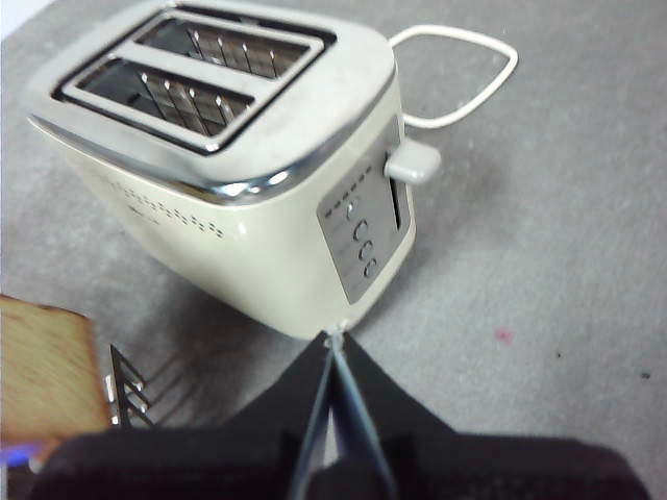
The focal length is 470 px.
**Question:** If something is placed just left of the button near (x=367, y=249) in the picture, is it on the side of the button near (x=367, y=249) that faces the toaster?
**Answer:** yes

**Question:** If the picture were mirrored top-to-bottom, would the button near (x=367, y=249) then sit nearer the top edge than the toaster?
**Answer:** yes

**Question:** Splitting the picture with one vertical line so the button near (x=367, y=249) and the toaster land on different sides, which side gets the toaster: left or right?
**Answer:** left

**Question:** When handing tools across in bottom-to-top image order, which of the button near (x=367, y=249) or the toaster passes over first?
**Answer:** the button

